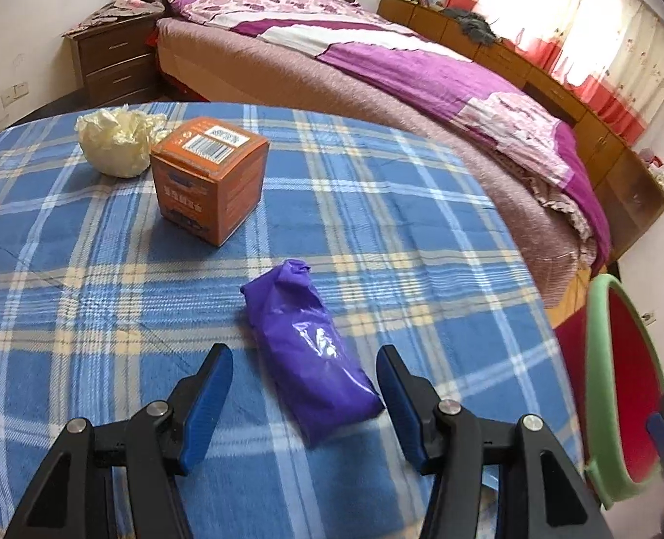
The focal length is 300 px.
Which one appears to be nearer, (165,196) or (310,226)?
(165,196)

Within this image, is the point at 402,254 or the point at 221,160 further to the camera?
the point at 402,254

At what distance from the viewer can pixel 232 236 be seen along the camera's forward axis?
0.525 feet

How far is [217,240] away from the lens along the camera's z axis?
14.7cm

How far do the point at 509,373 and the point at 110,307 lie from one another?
229mm

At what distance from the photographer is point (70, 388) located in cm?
8.7

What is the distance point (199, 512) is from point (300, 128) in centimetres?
28.0

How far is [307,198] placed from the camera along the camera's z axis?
7.57 inches

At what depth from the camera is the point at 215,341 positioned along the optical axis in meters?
0.124

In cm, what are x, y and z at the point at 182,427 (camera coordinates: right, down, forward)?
(-4.0, 4.3, 6.5)

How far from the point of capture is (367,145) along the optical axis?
25.6cm

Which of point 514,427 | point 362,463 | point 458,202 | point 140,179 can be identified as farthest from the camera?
point 458,202

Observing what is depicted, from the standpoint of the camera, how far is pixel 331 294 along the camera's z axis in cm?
15.5

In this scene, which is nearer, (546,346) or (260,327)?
(260,327)

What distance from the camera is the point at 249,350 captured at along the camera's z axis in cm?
12.6

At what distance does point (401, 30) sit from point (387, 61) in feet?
4.625

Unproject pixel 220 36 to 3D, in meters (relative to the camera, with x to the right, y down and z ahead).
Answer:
(-0.385, -0.860, 0.781)

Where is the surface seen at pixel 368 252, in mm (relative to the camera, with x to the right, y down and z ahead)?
(22, -11, 180)

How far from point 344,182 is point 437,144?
171 millimetres

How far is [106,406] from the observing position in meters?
0.090

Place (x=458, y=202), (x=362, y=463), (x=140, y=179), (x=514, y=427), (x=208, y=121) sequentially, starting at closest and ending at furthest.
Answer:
(x=514, y=427) < (x=362, y=463) < (x=208, y=121) < (x=140, y=179) < (x=458, y=202)

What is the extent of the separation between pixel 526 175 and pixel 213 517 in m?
0.723

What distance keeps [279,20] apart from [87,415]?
4.534ft
